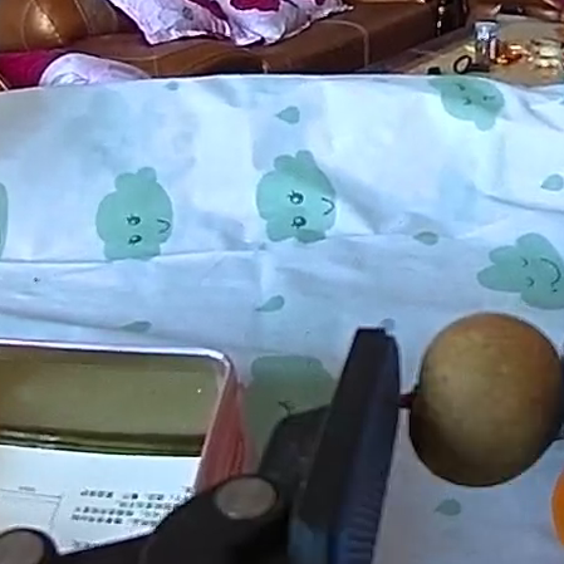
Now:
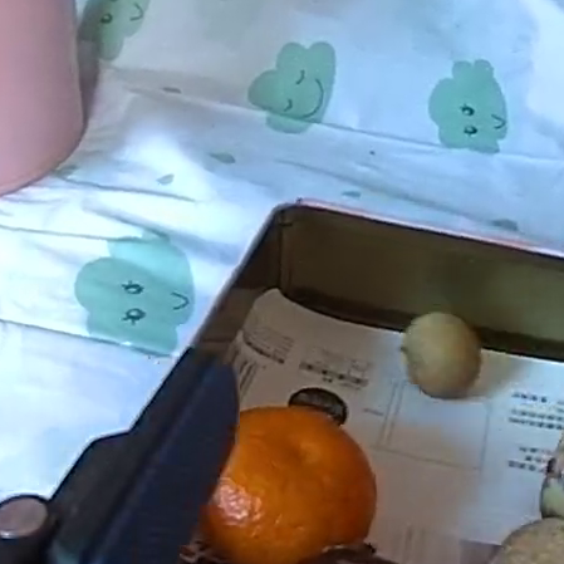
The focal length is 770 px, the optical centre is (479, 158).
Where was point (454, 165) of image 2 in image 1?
[109, 277]
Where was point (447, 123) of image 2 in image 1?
[113, 237]
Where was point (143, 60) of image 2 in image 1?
out of view
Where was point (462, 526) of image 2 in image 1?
out of view
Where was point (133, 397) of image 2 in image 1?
out of view
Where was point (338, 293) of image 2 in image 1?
out of view
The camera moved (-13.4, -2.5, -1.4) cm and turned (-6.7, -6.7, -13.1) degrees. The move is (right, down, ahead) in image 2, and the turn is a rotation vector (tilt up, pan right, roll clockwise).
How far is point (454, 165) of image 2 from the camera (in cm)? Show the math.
Same point in image 1: (109, 277)
Lens distortion: too large to triangulate
Estimated depth ~ 38.5 cm
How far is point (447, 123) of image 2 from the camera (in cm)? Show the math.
Same point in image 1: (113, 237)
Lens distortion: too large to triangulate
Estimated depth ~ 41.4 cm
